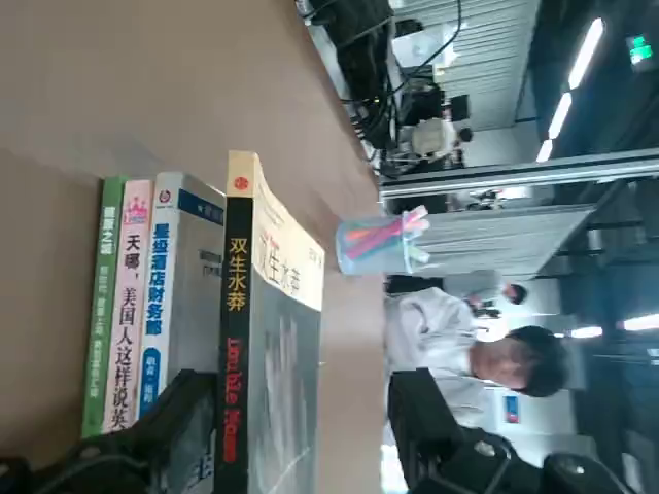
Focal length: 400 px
Operator: What's the distance between the green book seen at [101, 309] and the pink book seen at [128, 297]?
Robot: Approximately 0.015 metres
Operator: The person seen at [463, 344] or the green book seen at [101, 309]: which one is nearer the camera?
Robot: The green book
Operator: Depth of the pink book seen at [128, 297] from the viewer?
Robot: Approximately 0.177 metres
Operator: Depth estimate for the spot at pixel [366, 277], please.
Robot: Approximately 0.724 metres
Operator: How far into the scene is the spot at pixel [463, 240], counting from the camera?
Robot: Approximately 5.662 metres
